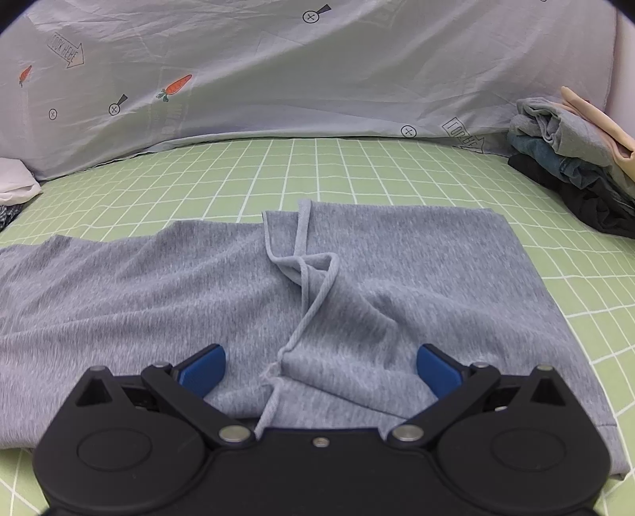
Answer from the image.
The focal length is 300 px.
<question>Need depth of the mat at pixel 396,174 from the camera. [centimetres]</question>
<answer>The picture puts the mat at pixel 396,174 at a depth of 37.1 cm.</answer>
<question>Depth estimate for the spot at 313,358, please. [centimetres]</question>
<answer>The spot at 313,358 appears at a camera distance of 12.5 cm.</answer>
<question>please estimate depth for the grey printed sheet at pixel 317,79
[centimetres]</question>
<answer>The estimated depth of the grey printed sheet at pixel 317,79 from the camera is 45.0 cm.</answer>
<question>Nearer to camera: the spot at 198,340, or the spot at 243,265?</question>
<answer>Of the spot at 198,340 and the spot at 243,265, the shallower in depth is the spot at 198,340.</answer>
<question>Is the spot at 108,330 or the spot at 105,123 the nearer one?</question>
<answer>Of the spot at 108,330 and the spot at 105,123, the lower depth value goes to the spot at 108,330.</answer>
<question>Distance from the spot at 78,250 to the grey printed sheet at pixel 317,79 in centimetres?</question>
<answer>The grey printed sheet at pixel 317,79 and the spot at 78,250 are 46.4 cm apart.</answer>
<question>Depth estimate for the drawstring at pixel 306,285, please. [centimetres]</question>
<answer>In this image, the depth of the drawstring at pixel 306,285 is roughly 14.8 cm.</answer>
